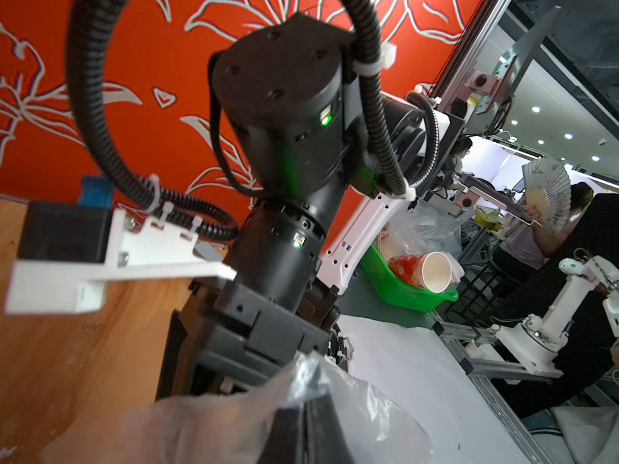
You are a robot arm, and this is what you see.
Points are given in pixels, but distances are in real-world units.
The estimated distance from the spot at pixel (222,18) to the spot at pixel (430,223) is 66cm.
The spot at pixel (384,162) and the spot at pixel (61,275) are 17cm apart.
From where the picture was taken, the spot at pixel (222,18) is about 46cm away.
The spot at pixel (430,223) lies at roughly 73cm from the camera.
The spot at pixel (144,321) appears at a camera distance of 40cm.
